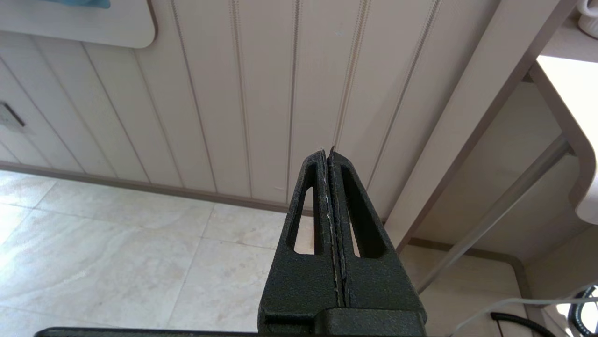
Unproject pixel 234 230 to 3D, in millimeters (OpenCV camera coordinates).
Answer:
(-219, 188, 994)

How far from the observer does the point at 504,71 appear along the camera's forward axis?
1.397 ft

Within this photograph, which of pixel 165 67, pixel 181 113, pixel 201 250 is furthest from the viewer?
pixel 201 250

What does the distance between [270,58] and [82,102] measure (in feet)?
1.781

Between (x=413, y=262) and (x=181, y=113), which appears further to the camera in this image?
(x=413, y=262)

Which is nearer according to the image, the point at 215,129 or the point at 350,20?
the point at 350,20

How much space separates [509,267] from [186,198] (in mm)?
1098

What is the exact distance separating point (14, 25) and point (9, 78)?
0.679ft

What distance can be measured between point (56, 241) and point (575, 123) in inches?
49.29

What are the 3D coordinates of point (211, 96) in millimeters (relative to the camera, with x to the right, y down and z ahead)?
(-219, -186, 740)

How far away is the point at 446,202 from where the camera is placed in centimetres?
87.9

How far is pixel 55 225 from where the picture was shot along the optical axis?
0.973 metres

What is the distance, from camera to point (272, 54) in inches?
25.13

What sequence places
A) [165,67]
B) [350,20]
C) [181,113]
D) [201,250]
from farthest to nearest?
[201,250], [181,113], [165,67], [350,20]

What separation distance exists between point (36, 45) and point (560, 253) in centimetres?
143.3

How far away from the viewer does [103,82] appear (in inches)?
29.32

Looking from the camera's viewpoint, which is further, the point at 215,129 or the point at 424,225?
the point at 424,225

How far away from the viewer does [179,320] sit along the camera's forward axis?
0.808 meters

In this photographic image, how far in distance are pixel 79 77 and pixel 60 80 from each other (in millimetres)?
60

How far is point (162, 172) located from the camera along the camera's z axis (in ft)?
3.263

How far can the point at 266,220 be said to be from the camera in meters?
1.030

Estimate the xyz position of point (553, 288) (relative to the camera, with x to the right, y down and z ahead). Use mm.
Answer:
(709, 326, 857)

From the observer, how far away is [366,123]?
2.423 ft
